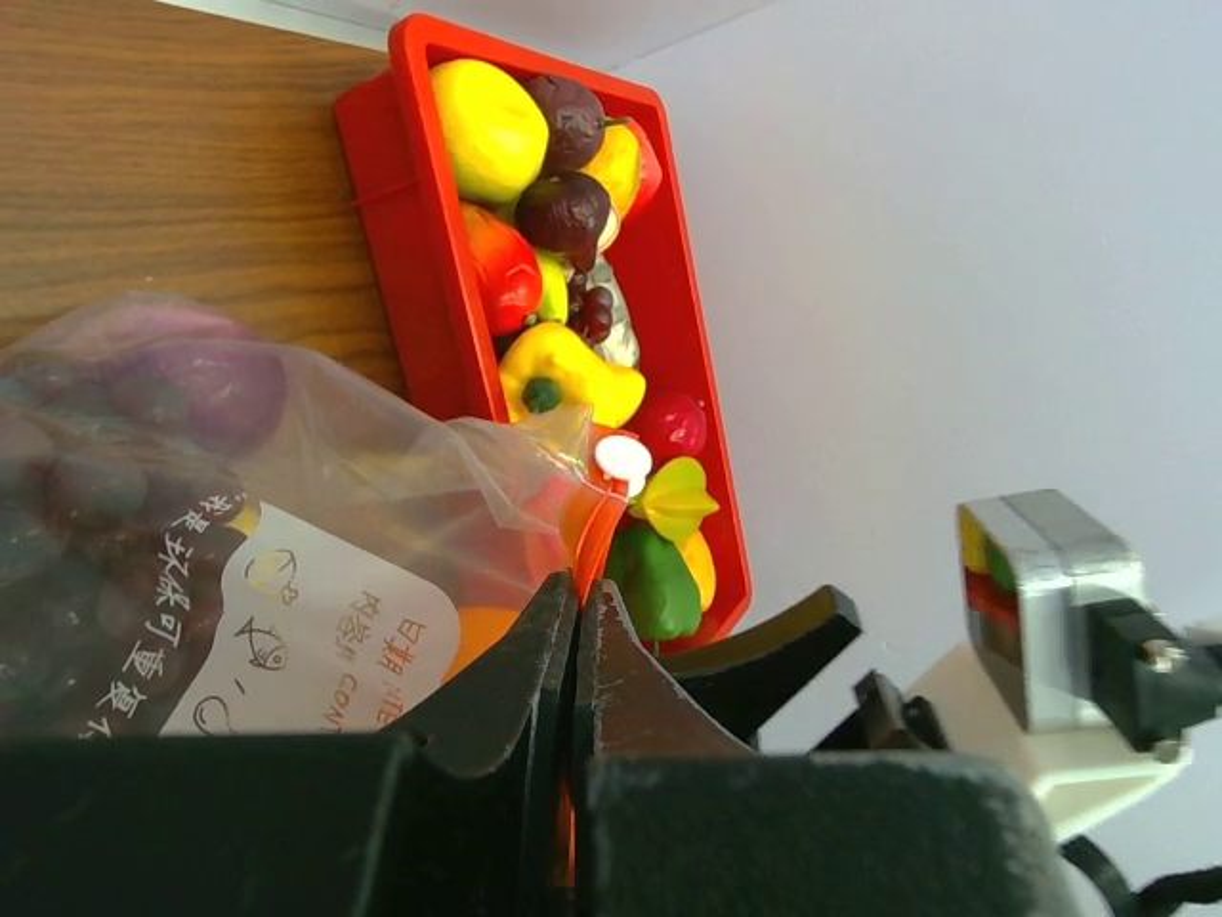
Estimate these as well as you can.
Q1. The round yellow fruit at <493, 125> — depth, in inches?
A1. 14.9 in

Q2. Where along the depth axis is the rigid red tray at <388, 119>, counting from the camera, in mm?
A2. 378 mm

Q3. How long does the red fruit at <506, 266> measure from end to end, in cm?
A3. 6.3 cm

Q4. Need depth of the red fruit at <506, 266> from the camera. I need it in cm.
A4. 38.8 cm

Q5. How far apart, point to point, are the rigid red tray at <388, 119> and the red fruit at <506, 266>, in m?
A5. 0.095 m

